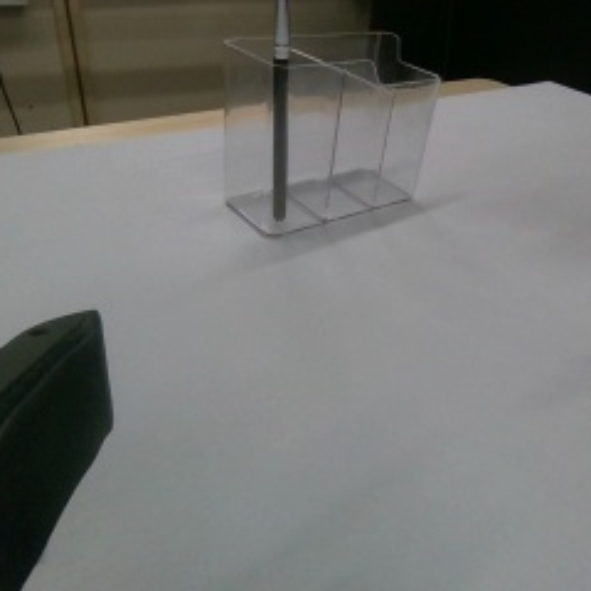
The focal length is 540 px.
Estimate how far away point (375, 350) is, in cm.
25.3
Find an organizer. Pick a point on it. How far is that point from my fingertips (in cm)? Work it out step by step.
Where the fingertips would meet: at (349, 330), depth ≈ 11.4 cm
Organizer: at (363, 97), depth ≈ 30.4 cm
Ahead = object depth - fingertip depth = 30.4 - 11.4 = 19.0 cm
Right of the fingertips ≈ 2.4 cm
Down from the fingertips ≈ -12.0 cm
Straight-line distance = sqrt(ahead^2 + right^2 + down^2) = sqrt(19.0^2 + 2.4^2 + (-12.0)^2) = 22.6 cm
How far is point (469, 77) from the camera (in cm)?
149.1
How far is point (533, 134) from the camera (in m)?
0.526
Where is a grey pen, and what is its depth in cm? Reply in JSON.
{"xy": [281, 50], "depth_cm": 26.1}
